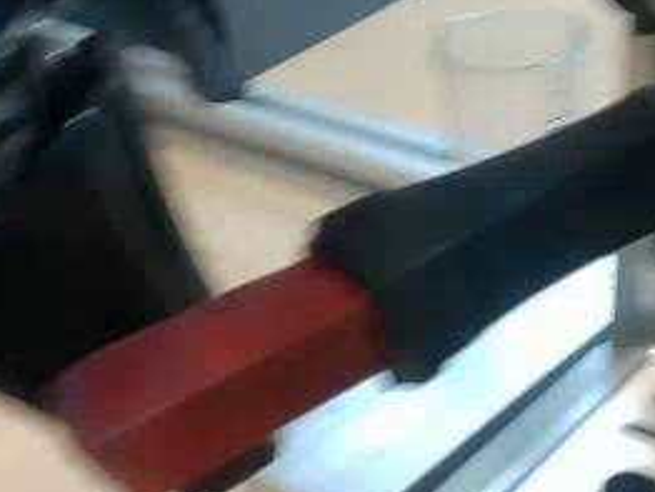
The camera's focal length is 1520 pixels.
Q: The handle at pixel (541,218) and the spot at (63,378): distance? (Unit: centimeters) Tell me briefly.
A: Going straight from the handle at pixel (541,218) to the spot at (63,378) covers 8.3 cm.
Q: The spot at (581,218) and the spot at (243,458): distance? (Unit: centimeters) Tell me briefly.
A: Going straight from the spot at (581,218) to the spot at (243,458) covers 7.1 cm.
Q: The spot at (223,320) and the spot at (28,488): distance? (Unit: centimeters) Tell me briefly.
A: Going straight from the spot at (223,320) to the spot at (28,488) covers 30.7 cm.
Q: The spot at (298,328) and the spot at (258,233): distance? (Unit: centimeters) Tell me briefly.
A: Going straight from the spot at (298,328) to the spot at (258,233) covers 41.3 cm.
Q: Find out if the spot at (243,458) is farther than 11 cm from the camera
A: Yes
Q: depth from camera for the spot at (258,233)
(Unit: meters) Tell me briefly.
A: The range from the camera to the spot at (258,233) is 0.662 m.
